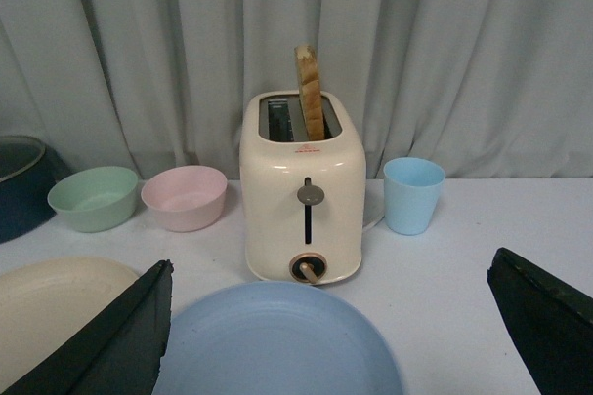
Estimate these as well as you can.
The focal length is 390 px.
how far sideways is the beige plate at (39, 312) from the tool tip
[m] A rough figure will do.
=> Around 0.26 metres to the left.
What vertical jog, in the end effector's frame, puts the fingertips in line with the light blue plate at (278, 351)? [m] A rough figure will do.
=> It's 0.25 metres down.
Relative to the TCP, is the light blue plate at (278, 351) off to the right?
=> no
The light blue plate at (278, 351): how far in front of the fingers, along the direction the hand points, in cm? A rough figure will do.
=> It's 15 centimetres.
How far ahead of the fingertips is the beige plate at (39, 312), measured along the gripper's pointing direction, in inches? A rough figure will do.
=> Close to 8 inches.
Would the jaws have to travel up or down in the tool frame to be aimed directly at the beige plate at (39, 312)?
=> It's down in the gripper's frame.
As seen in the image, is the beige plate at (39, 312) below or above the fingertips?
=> In the image, the beige plate at (39, 312) is below the fingertips.
